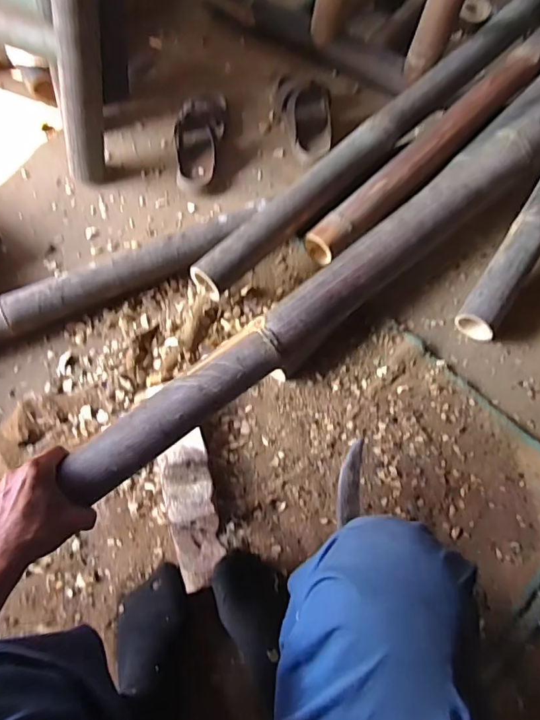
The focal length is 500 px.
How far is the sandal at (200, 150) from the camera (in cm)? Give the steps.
Opposite edges: (211, 94), (188, 192)
Real size ≈ 21.4 cm
Apparent size = √((211 − 188)² + (192 − 94)²) = 101 px
Distance from the camera = focal length × real size ÷ apparent size = 500 × 21.4 ÷ 101 = 105.9 cm
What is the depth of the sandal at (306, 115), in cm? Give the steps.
Opposite edges: (301, 80), (305, 165)
Real size ≈ 18.4 cm
Apparent size = √((305 − 301)² + (165 − 80)²) = 85 px
Distance from the camera = focal length × real size ÷ apparent size = 500 × 18.4 ÷ 85 = 108.2 cm
